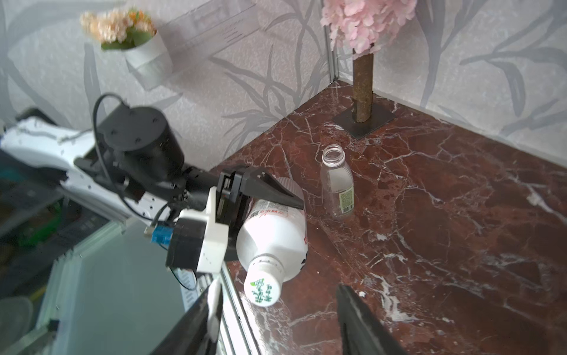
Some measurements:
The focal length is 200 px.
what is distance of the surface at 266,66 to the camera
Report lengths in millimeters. 736 mm
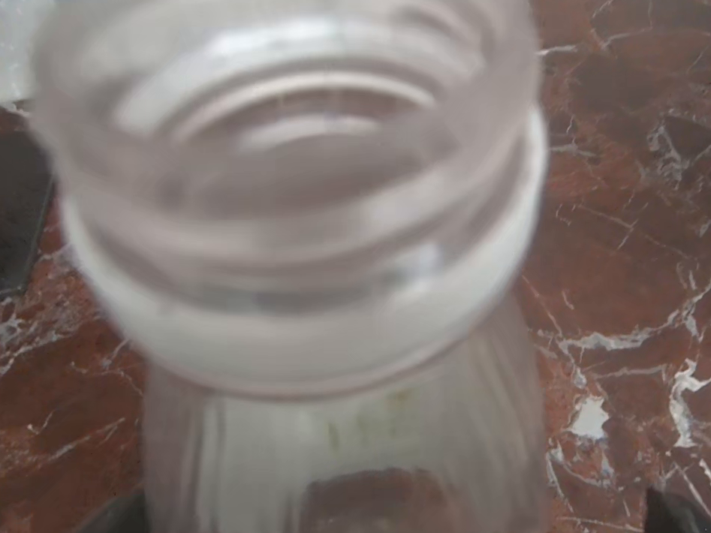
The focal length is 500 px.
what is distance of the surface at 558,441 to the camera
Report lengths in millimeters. 213 mm
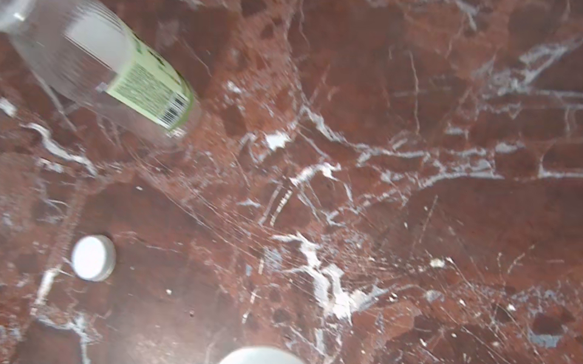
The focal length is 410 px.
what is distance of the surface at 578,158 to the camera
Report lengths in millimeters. 299 mm
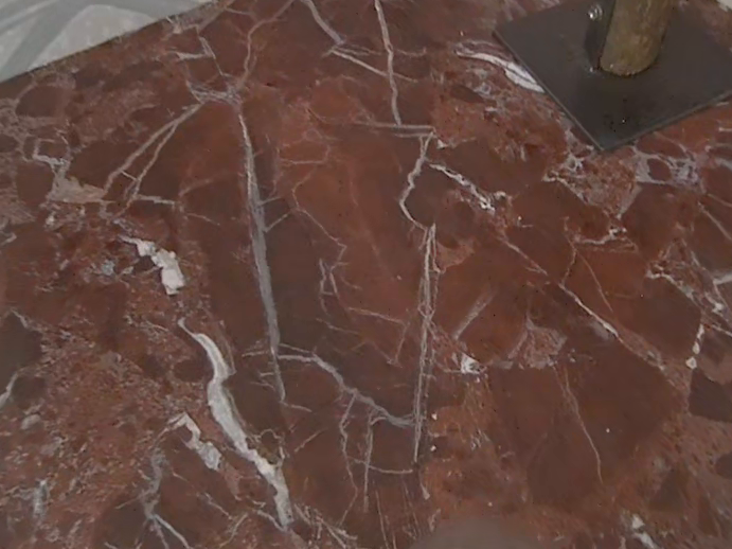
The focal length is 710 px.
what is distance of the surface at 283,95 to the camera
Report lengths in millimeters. 512 mm
